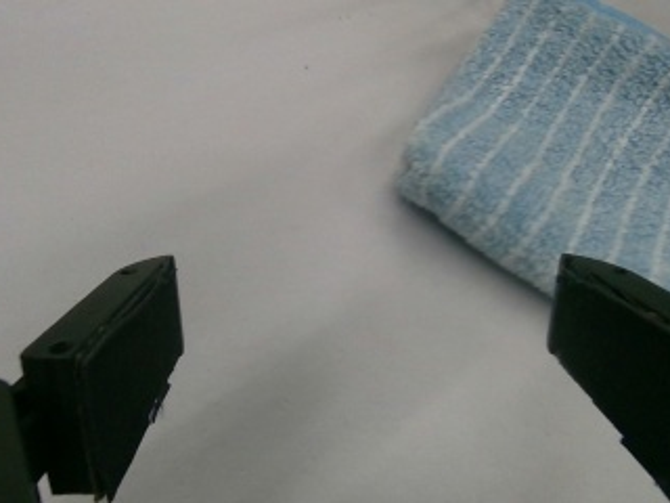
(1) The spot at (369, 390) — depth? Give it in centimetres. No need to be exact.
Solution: Roughly 15cm.
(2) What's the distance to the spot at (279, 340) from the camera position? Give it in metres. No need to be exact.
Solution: Roughly 0.15m.
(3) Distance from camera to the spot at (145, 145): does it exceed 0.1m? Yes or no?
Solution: Yes.
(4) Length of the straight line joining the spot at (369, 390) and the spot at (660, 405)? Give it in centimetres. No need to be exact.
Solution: Roughly 9cm.
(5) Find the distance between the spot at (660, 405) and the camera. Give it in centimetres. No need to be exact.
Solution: Roughly 7cm.
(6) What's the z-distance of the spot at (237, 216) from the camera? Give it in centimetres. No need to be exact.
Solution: Roughly 18cm.
